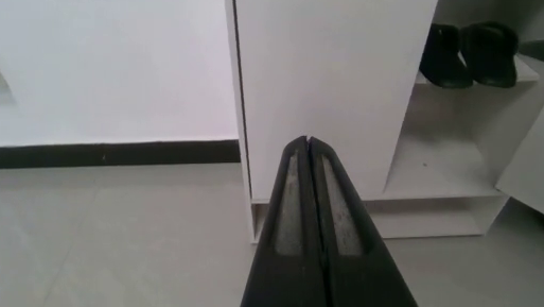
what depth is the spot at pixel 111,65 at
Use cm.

58

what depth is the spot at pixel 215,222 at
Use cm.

60

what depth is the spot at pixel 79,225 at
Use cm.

60

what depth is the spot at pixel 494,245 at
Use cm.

57

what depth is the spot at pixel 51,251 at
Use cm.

56

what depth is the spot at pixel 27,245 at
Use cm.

57

